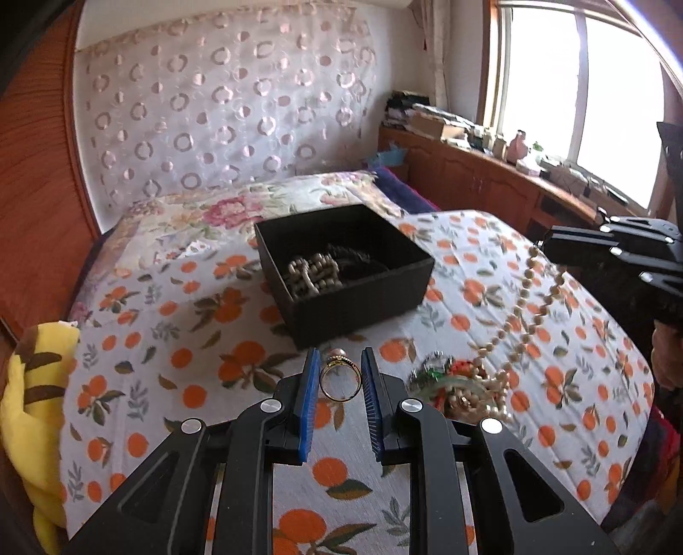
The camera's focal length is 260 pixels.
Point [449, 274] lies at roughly 290 millimetres from the camera.
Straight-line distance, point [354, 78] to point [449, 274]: 2094 millimetres.
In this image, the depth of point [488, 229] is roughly 395 millimetres.
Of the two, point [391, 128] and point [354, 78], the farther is point [391, 128].
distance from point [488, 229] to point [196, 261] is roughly 454 millimetres
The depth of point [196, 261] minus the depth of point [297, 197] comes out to -810 millimetres.
